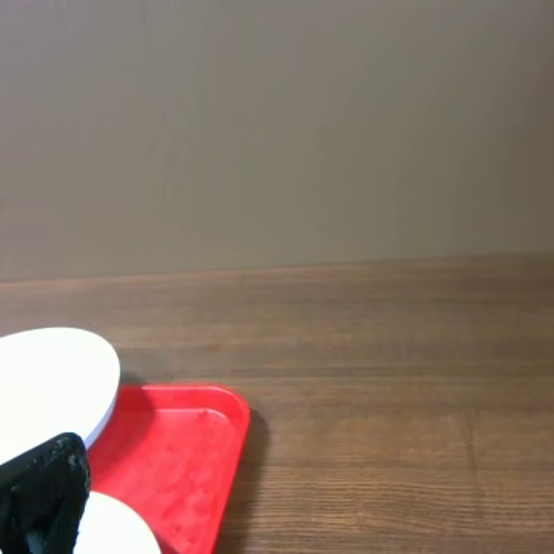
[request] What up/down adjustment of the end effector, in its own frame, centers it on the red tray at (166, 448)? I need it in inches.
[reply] Down 7.4 in.
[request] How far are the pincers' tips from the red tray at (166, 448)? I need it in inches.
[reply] 11.7 in.
